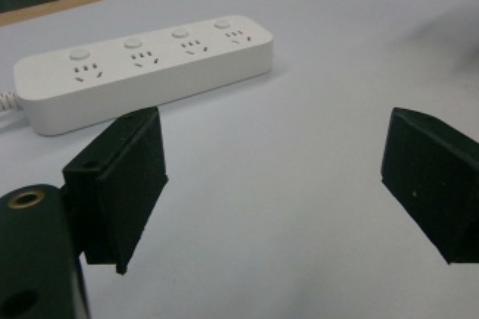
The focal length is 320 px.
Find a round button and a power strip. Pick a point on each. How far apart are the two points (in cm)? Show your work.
Round button: pixel (78, 55), depth ~ 24.7 cm
Power strip: pixel (83, 84), depth ~ 22.2 cm
Offset in the image plane ~ 3.2 cm
Depth offset = 24.7 - 22.2 = 2.5 cm
Total distance = sqrt(offset in the image plane**2 + depth offset**2) = sqrt(3.2**2 + 2.5**2) = 4.1 cm
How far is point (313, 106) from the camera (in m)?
0.266
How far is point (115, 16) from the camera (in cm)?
40.5
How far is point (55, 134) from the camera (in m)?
0.227
